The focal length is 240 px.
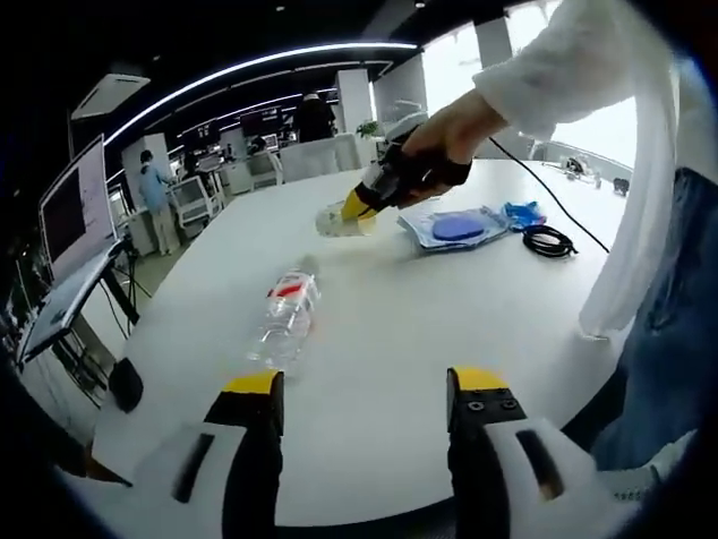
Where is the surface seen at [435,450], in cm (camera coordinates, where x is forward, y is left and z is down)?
(14.3, -6.0, 14.4)

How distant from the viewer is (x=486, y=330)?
235mm

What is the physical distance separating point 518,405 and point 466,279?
26.7 centimetres

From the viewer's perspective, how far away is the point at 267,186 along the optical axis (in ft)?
8.684

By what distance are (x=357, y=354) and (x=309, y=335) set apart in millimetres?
64

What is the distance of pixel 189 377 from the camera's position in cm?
22.1

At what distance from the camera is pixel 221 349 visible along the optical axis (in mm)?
260

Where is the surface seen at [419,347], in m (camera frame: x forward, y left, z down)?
(0.235, -0.063, 0.081)

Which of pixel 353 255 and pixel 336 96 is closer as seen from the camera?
pixel 353 255

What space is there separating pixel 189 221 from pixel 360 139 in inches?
110.01

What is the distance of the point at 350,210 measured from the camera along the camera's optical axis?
333mm

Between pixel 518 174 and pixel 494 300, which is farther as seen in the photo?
pixel 518 174

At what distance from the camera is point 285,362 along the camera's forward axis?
0.222 metres

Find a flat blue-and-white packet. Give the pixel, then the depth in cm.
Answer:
[454,230], 41.1 cm

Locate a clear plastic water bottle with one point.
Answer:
(285, 318)

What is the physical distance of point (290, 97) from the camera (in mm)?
4801

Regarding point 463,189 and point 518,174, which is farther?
point 518,174

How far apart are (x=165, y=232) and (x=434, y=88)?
16.730 feet

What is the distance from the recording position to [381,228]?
1.597 feet
